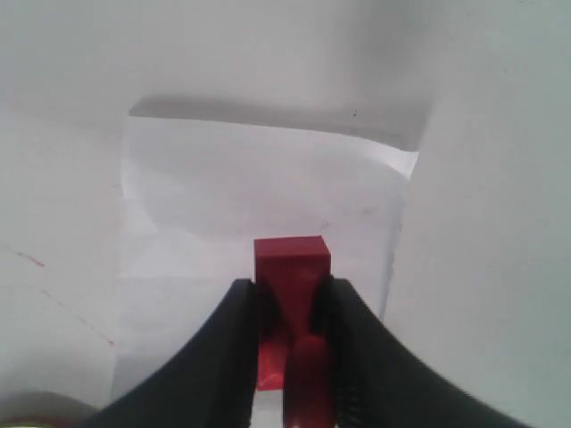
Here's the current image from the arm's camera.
What's the camera depth reading for the point at (114,140)? -> Roughly 16.7 centimetres from the viewpoint.
The point at (503,176) from the point at (114,140), distance? -> My estimate is 15.9 centimetres.
If you stretched a string from the point at (331,214) straight to the point at (503,294), how long would it be? -> Around 8.5 centimetres, point to point.
